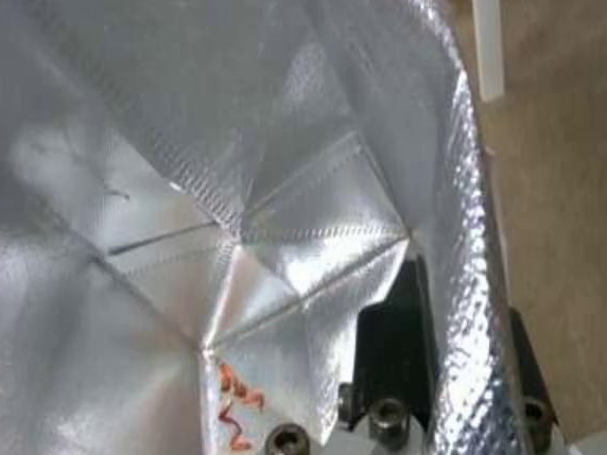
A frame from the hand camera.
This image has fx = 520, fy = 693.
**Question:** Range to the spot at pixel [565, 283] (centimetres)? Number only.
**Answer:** 75

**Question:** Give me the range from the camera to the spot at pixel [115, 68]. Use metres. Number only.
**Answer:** 0.25

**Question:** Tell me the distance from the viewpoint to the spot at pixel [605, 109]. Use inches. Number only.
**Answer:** 36

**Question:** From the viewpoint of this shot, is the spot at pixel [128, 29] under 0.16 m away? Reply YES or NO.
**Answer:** NO

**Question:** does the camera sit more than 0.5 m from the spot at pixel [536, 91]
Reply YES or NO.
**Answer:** YES

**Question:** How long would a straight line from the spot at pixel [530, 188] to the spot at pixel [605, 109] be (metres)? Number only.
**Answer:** 0.20

